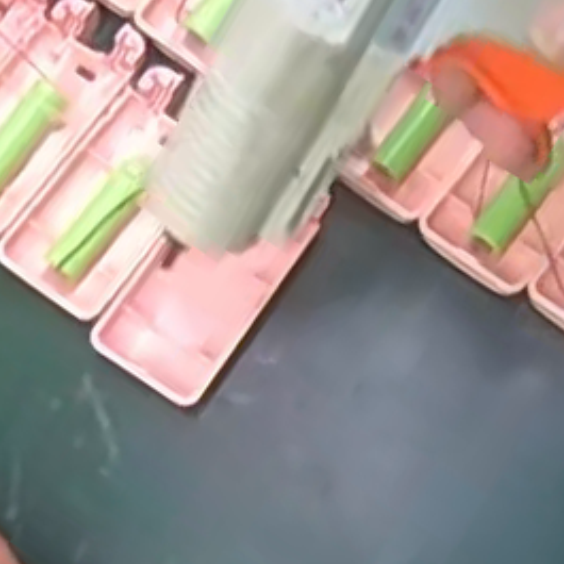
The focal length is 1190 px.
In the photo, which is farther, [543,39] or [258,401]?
[258,401]

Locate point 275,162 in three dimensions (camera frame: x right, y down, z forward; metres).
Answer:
(-0.002, -0.034, 0.348)

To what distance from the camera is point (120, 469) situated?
1.377 ft

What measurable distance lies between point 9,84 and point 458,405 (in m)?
0.21

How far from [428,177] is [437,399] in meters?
0.08

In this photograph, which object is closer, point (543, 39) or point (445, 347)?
point (543, 39)

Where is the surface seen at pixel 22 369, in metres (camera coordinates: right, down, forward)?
(-0.093, 0.032, 0.433)

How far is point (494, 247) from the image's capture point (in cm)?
42.6

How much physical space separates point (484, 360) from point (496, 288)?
2.6 centimetres

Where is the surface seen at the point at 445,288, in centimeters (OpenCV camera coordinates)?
(6.0, 0.2, 43.3)

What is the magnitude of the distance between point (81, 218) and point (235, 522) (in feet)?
0.40

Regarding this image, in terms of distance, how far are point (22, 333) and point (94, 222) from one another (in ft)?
0.16

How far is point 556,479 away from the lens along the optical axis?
40.9cm

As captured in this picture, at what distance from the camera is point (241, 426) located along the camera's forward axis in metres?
0.42

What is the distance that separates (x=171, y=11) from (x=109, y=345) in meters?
0.13

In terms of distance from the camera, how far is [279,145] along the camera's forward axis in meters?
0.34

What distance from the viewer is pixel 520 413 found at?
41.7 centimetres

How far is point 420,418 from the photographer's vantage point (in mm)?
418

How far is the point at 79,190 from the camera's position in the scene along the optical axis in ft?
1.45

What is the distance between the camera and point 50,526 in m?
0.41
